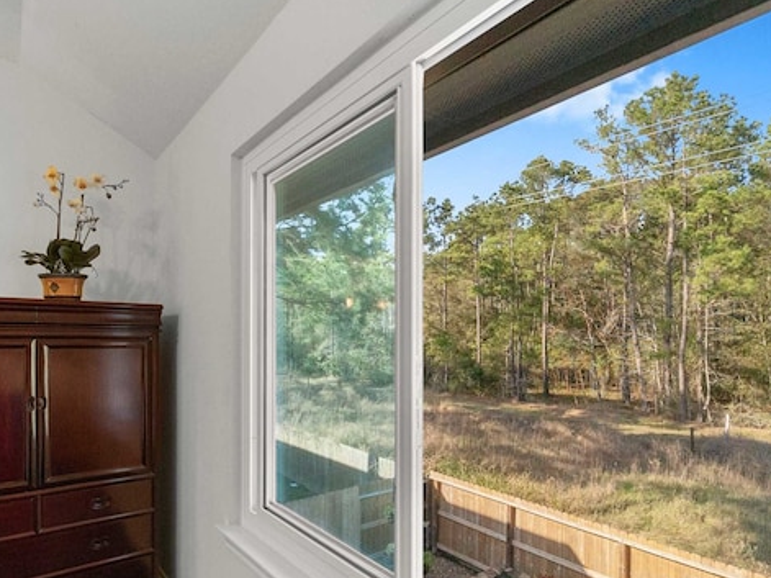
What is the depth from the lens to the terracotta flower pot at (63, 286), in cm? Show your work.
Edges: (38, 276), (86, 277)
Actual size across the line of sight: about 21.4 cm
Size in pixels = sqrt((86 - 38)^2 + (277 - 276)^2) = 48 px
Focal length: about 510 px
Depth = focal length * actual size / size in pixels = 510 * 21.4 / 48 = 227.4 cm
